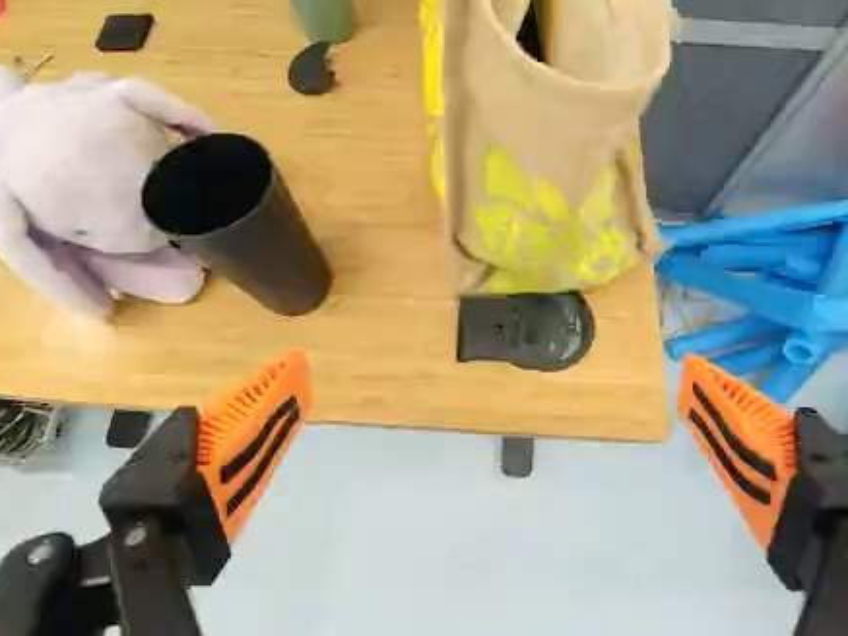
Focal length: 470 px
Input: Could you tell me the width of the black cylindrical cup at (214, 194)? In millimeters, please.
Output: 84
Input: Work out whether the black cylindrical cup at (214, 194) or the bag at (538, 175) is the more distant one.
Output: black cylindrical cup
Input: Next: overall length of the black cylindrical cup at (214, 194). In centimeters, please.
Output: 16.5
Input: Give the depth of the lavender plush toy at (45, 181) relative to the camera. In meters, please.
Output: 0.321
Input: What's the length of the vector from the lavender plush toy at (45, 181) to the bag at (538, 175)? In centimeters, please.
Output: 34.5
